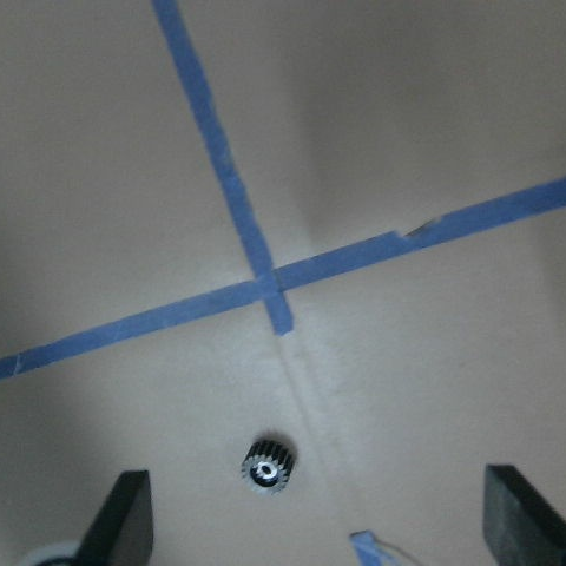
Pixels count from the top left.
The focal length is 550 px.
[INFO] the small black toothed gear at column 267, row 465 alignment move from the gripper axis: left by 1.5cm and down by 3.7cm
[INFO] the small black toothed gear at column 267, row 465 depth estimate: 25.4cm
